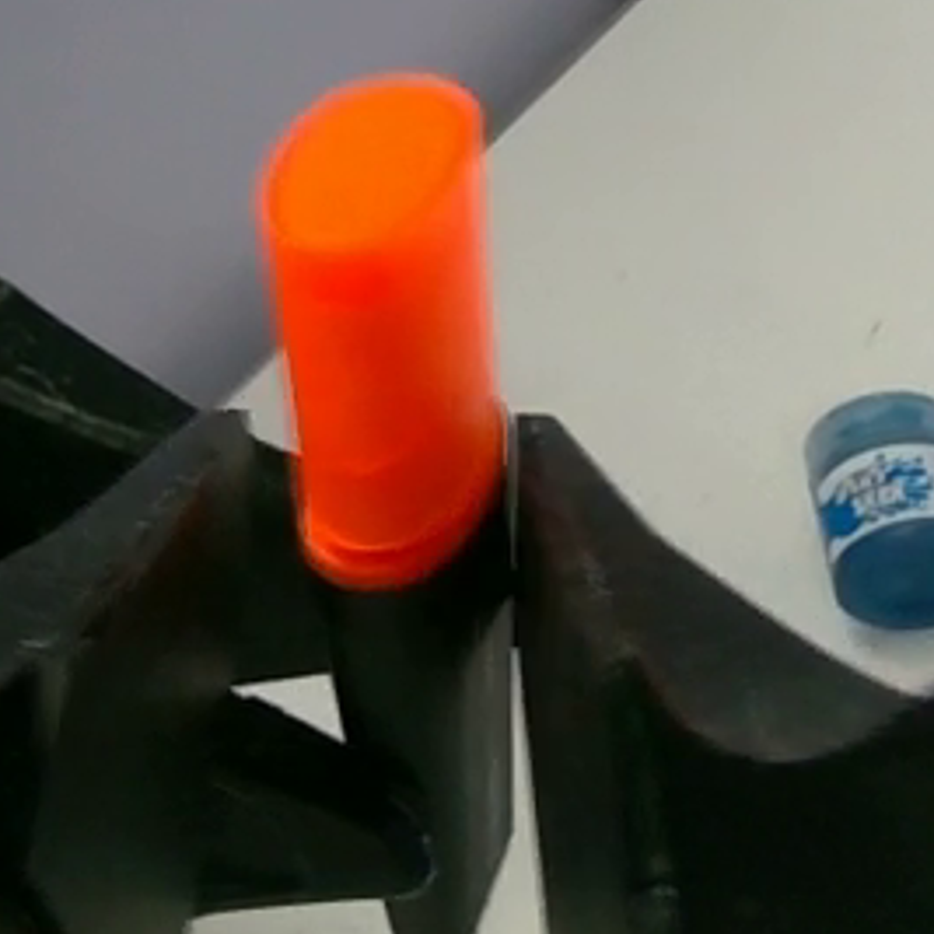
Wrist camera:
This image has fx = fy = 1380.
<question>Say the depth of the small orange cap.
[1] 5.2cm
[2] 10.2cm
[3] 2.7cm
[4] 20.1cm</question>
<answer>2</answer>
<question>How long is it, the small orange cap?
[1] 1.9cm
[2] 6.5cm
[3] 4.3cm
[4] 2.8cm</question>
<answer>3</answer>
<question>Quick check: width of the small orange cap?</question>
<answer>1.6cm</answer>
